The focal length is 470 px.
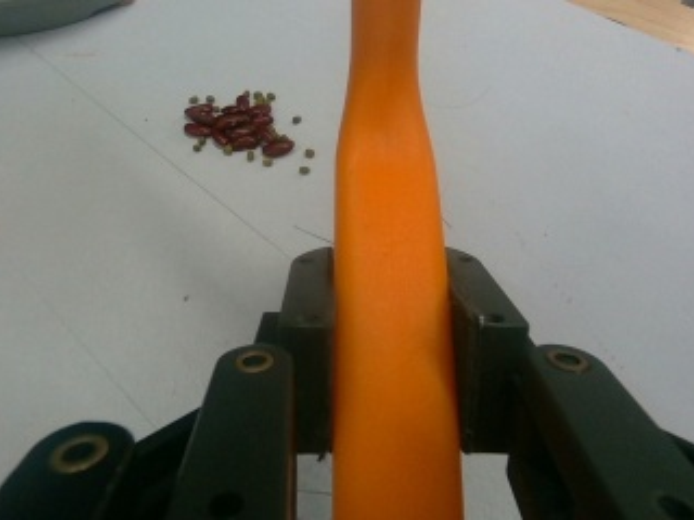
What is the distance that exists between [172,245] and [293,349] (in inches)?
6.79

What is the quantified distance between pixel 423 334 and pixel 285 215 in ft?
0.55

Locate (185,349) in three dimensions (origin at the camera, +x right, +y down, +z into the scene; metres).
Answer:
(-0.070, 0.039, 0.203)

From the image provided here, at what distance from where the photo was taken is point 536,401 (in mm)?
68

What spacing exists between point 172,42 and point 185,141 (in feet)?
0.31

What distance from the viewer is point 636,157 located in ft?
0.89

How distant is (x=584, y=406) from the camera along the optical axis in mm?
61

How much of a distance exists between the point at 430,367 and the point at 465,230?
0.17 m

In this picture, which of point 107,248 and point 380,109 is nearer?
point 380,109

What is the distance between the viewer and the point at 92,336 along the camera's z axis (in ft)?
0.67

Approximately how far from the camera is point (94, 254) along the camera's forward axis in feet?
0.74

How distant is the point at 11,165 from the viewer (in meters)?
0.25

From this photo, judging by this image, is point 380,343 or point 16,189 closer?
point 380,343

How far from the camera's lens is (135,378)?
196 millimetres

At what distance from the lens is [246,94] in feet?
0.93

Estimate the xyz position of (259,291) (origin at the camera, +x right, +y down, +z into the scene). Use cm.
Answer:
(-4.1, 1.5, 21.9)

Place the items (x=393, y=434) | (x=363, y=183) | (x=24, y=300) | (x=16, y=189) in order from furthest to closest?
(x=16, y=189), (x=24, y=300), (x=363, y=183), (x=393, y=434)

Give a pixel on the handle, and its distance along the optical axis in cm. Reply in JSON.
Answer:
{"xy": [387, 217], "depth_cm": 9.6}
